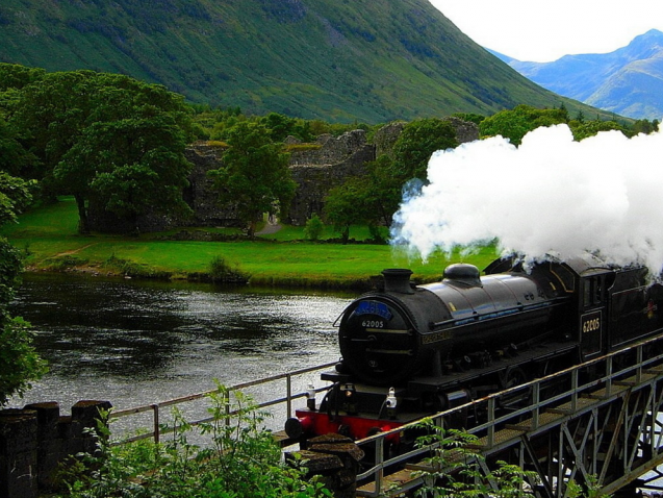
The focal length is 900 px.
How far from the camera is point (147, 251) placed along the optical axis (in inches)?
2778

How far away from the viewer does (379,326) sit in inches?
659

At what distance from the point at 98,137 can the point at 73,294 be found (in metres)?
21.5

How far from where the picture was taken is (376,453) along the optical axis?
1380cm

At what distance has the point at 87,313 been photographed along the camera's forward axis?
51005 mm

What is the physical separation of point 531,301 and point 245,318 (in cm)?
3211

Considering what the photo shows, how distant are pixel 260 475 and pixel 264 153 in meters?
70.4

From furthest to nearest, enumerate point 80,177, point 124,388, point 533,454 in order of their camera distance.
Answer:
point 80,177, point 124,388, point 533,454

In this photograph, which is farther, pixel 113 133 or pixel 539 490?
pixel 113 133

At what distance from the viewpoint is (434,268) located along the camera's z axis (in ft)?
195

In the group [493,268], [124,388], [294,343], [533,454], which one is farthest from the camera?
[294,343]

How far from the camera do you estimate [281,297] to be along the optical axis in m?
57.4

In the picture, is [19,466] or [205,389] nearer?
[19,466]

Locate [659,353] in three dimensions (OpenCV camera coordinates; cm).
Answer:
(905, 290, 2435)

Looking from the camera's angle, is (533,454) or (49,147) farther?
(49,147)

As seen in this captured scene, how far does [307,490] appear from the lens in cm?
955

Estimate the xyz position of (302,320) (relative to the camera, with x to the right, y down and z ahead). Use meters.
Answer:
(-1.55, 3.87, 49.34)

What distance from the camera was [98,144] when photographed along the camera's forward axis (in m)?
75.3

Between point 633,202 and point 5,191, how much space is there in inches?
586

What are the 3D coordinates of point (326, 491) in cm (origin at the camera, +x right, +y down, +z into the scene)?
(-5, 260, 980)

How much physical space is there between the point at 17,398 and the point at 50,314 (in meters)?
18.9

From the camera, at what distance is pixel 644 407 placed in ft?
69.8

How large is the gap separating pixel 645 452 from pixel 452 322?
8.48 metres
